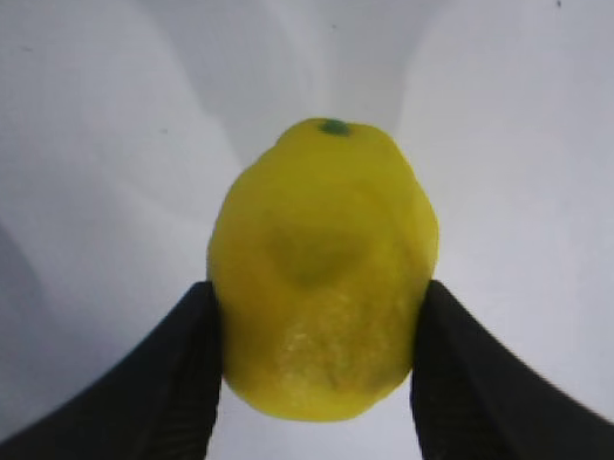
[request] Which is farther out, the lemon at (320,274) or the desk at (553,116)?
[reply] I think the desk.
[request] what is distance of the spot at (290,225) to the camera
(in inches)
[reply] The camera is 4.1 inches from the spot at (290,225).
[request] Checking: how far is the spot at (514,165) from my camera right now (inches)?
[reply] Maybe 6.0 inches.
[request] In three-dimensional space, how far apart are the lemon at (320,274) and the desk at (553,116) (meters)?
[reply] It comes to 0.082 meters.
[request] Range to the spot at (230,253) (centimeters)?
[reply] Looks like 10.9 centimeters.
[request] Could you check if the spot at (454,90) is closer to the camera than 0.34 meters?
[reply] Yes.
